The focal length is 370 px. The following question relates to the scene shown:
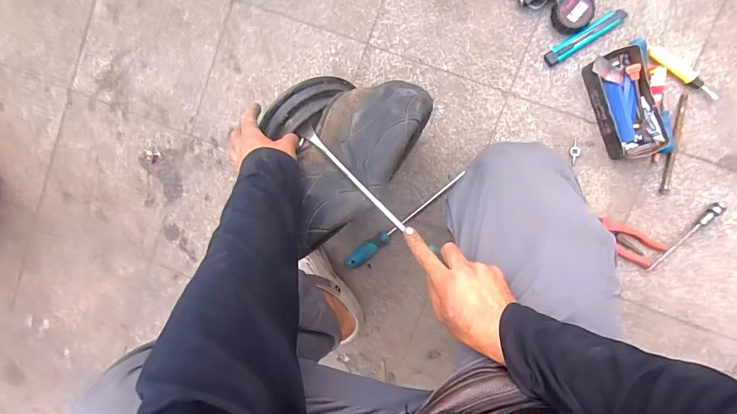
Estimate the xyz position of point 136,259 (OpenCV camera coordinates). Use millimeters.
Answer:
(-533, 120, 854)

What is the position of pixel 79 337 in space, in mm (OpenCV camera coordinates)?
(-696, 314, 894)

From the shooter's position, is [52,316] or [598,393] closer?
[598,393]

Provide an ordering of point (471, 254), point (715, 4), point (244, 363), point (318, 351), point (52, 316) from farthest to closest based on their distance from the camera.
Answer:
point (52, 316)
point (715, 4)
point (318, 351)
point (471, 254)
point (244, 363)

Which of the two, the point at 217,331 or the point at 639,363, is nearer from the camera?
the point at 217,331

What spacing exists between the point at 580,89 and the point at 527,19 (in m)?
0.169

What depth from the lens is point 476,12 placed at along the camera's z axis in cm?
72.7

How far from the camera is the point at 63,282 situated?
2.902 feet

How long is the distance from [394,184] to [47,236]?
0.828 m

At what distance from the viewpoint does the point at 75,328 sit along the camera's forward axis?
0.894 m

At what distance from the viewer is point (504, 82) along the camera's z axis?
2.407 ft

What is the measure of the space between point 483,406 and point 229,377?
247 mm

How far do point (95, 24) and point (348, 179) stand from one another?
29.46 inches

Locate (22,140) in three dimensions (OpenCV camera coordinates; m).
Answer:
(-0.808, -0.156, 0.868)

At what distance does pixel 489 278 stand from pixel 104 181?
0.861 m

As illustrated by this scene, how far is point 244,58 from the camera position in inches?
31.02

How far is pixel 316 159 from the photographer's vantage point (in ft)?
1.756

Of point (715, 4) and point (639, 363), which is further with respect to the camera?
point (715, 4)

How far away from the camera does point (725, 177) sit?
2.304ft

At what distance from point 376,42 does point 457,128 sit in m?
0.239

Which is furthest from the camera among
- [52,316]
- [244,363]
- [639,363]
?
[52,316]

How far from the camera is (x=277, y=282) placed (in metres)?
0.344

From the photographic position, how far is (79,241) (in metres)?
0.863
